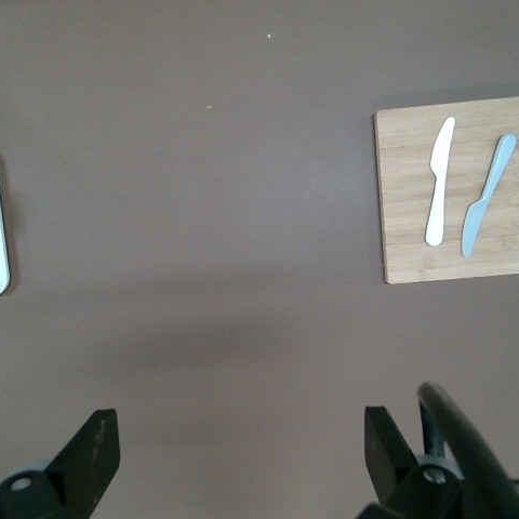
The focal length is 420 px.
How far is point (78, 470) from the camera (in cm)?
11.8
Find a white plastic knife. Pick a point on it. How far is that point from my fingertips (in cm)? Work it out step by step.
Where the fingertips would meet: pixel (241, 413), depth ≈ 16.4 cm
White plastic knife: pixel (442, 145), depth ≈ 56.1 cm
Forward = object depth − fingertip depth = 56.1 − 16.4 = 39.7 cm
Right of the fingertips ≈ 24.5 cm
Down from the fingertips ≈ -21.6 cm
Distance = √(forward² + right² + down²) = √(39.7² + 24.5² + (-21.6)²) = 51.4 cm
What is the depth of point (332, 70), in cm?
57.4
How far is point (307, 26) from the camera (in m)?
0.57
